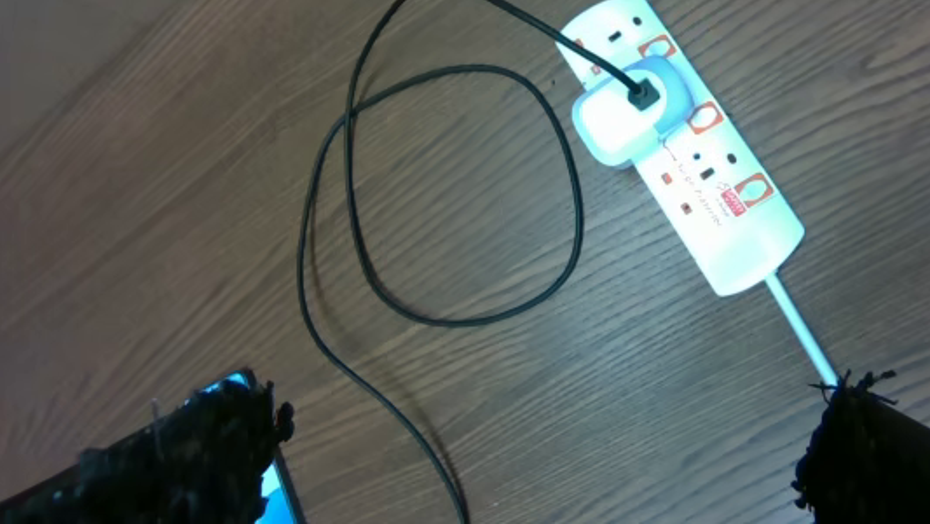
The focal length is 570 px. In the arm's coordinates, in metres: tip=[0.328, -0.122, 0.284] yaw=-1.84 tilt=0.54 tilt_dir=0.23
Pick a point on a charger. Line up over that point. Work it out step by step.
Charger: pixel (616, 119)
Spot straight below the gripper: (674, 278)
Error right in the image ≈ -0.029 m
Error up in the image ≈ 0.097 m
Image right, in the arm's axes = (cos(yaw), sin(yaw)) = (cos(-1.84), sin(-1.84)) = (-0.266, -0.964)
Image up, in the arm's axes = (-sin(yaw), cos(yaw)) = (0.964, -0.266)
Move = error right × image right + error up × image up = -0.029 × (-0.266, -0.964) + 0.097 × (0.964, -0.266) = (0.101, 0.002) m
Goal = tip + move = (0.328, -0.122) + (0.101, 0.002) = (0.429, -0.120) m
Distance to move = √(0.101² + 0.002²) = 0.101 m
Lined up to begin with (within 0.02 m)? 0.101 ≥ 0.02, so no
